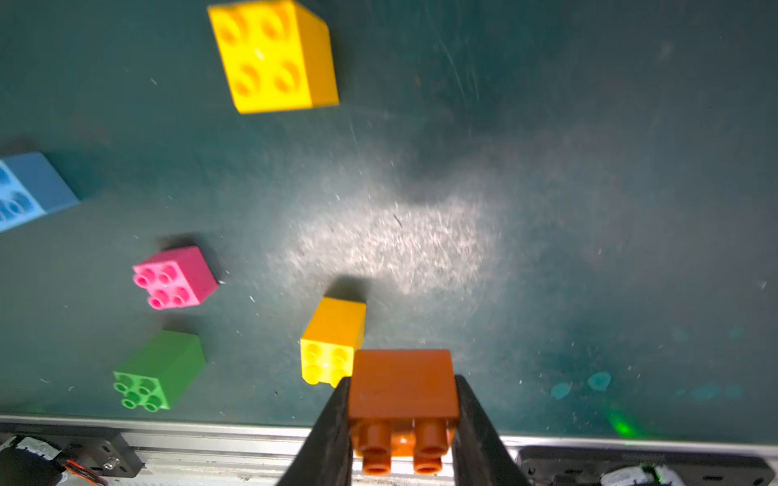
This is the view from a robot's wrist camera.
[request] Suppose the pink brick at (176, 279) stays put and the gripper edges left from the camera's view. Does the gap between them shrink?
[reply] yes
[request] To check whether a tray fits between them, you run a ruler from the yellow brick at (333, 336) toward the green brick at (160, 371). Which way in the picture does it point, left or right?
[reply] left
[request] A curtain drawn across the picture starting from the right side would cover which first, the yellow brick at (333, 336) or the green brick at (160, 371)?
[reply] the yellow brick
